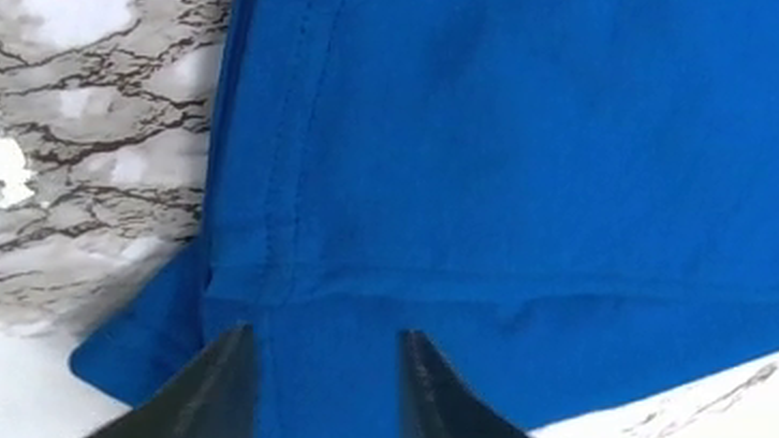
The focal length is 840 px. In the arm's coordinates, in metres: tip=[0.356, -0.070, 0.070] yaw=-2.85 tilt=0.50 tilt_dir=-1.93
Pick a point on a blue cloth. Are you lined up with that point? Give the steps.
Blue cloth: pixel (636, 59)
Where the gripper would land: (273, 244)
Error right in the image ≈ 0.084 m
Error up in the image ≈ 0.034 m
Image right, in the arm's axes = (cos(yaw), sin(yaw)) = (cos(-2.85), sin(-2.85)) = (-0.958, -0.287)
Image up, in the arm's axes = (-sin(yaw), cos(yaw)) = (0.287, -0.958)
Move = error right × image right + error up × image up = 0.084 × (-0.958, -0.287) + 0.034 × (0.287, -0.958) = (-0.071, -0.057) m
Target = tip + move = (0.356, -0.070) + (-0.071, -0.057) = (0.285, -0.127) m
Distance to move = √((-0.071)² + (-0.057)²) = 0.091 m
Lined up (within 0.02 m)? 0.091 ≥ 0.02, so no
